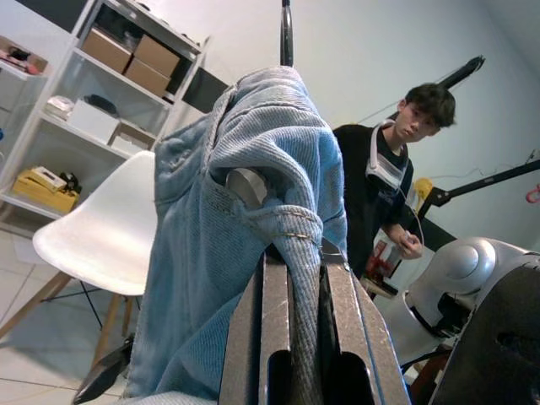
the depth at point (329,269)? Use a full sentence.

The distance from the camera to point (329,269) comes out to 8.0 centimetres.

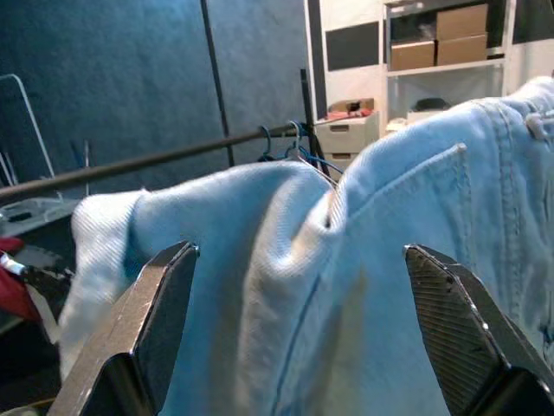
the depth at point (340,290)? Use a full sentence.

The distance from the camera to point (340,290) comes out to 12.2 centimetres.

